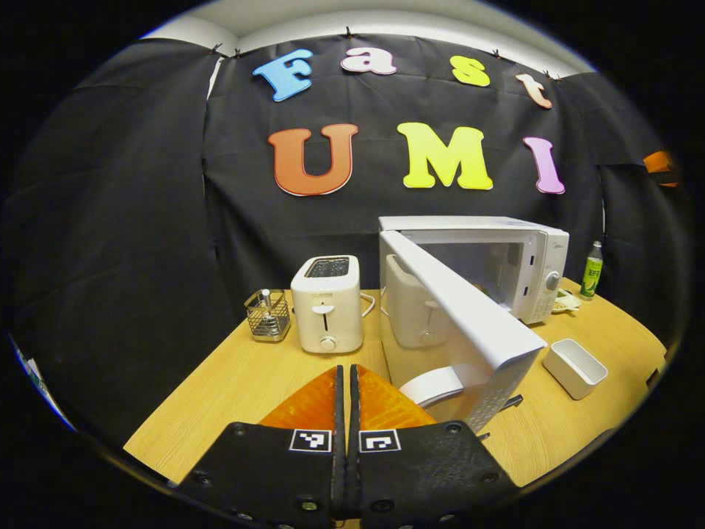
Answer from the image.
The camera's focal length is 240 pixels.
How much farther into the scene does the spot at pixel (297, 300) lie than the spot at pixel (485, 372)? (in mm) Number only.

293

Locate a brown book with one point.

not in frame

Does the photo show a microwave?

yes

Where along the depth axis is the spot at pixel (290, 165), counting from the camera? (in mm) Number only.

685

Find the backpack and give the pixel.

not visible

